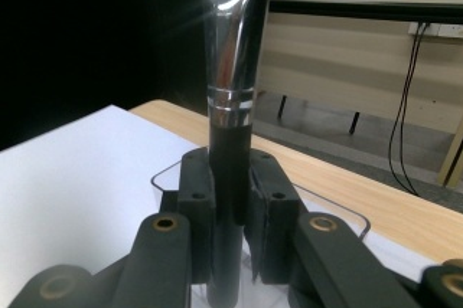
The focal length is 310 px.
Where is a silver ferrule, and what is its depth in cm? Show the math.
Position in the image: (235, 0)
Endpoints: (206, 55), (258, 55)
Apparent size = 258 − 206 = 52 px
True size ≈ 1.1 cm
Depth = focal length × true size / apparent size = 310 × 1.1 / 52 = 6.6 cm
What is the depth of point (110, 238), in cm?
30.8
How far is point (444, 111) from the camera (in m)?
1.119
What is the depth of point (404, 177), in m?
1.325
